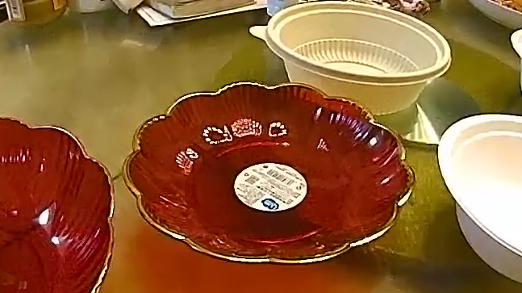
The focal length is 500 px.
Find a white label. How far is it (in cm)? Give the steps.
Pixel: (269, 183)
Endpoints: (233, 187), (306, 187)
Span in pixels = 306 − 233 = 73 px
Physical span ≈ 4.4 cm
Distance = focal length × physical span ÷ span in pixels = 500 × 4.4 ÷ 73 = 30.1 cm
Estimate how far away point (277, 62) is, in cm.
43.4
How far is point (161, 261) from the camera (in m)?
0.300
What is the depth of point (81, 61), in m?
0.464
